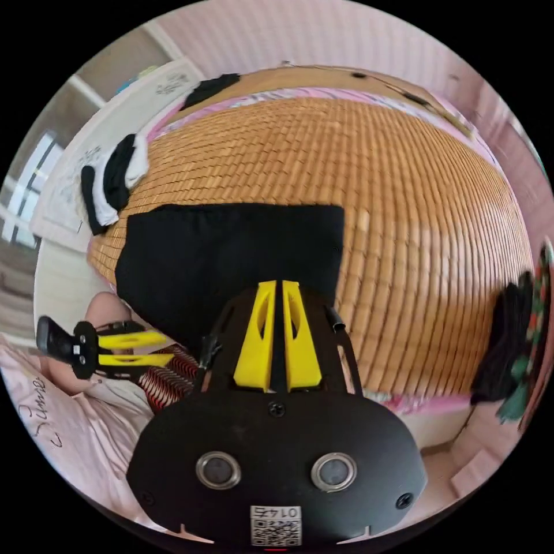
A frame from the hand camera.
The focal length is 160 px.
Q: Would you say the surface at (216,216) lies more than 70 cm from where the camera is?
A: nope
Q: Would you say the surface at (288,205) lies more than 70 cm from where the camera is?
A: nope
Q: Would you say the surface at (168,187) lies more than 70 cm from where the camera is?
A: nope
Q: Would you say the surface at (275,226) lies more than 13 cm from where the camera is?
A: yep
